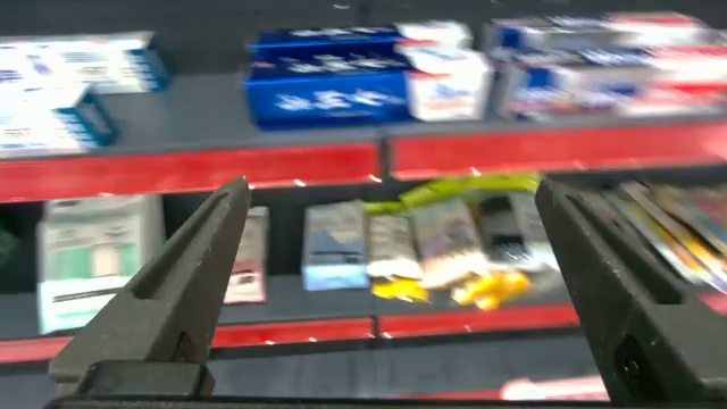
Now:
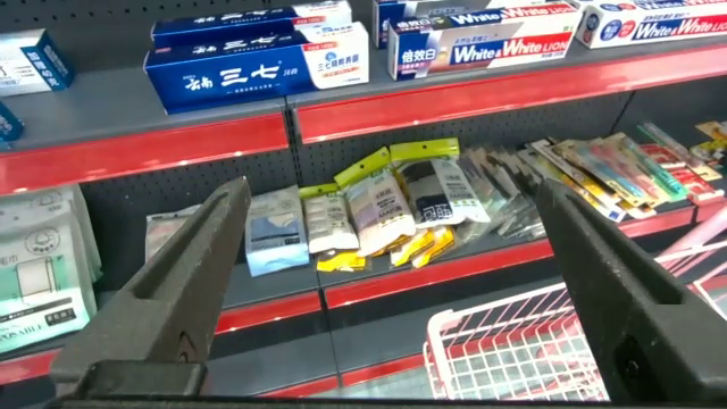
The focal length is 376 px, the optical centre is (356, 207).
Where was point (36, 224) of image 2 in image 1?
[113, 209]
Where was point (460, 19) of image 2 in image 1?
[596, 58]
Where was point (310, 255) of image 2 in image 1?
[369, 277]
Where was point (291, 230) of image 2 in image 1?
[353, 248]
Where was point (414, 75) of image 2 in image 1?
[530, 117]
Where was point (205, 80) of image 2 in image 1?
[303, 101]
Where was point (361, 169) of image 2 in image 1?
[431, 193]
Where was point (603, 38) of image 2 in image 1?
out of view
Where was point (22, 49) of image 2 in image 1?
[126, 51]
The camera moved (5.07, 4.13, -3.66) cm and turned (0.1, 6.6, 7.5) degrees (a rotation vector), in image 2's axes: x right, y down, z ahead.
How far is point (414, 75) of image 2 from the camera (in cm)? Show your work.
Same point in image 1: (530, 117)
Lens distortion: small
Without the rotation = (530, 117) rotated by (-0.1, -6.6, -7.5) degrees = (468, 103)
Parallax in x = 468 - 414 = 54 px
Pixels from centre = 468 - 356 = 112 px
Depth = (focal length * move right - pixels from centre * move ahead) / parallax = (376 * 5.07 - 112 * (-3.66)) / 54 = (1906.32 - (-409.92)) / 54 = 2316.24 / 54 = 42.9 cm
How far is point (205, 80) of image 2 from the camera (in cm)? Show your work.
Same point in image 1: (303, 101)
Lens distortion: small
Without the rotation = (303, 101) rotated by (-0.1, -6.6, -7.5) degrees = (244, 110)
Parallax in x = 244 - 205 = 39 px
Pixels from centre = 244 - 356 = -112 px
Depth = (focal length * move right - pixels from centre * move ahead) / parallax = (376 * 5.07 - (-112) * (-3.66)) / 39 = (1906.32 - 409.92) / 39 = 1496.4 / 39 = 38.4 cm
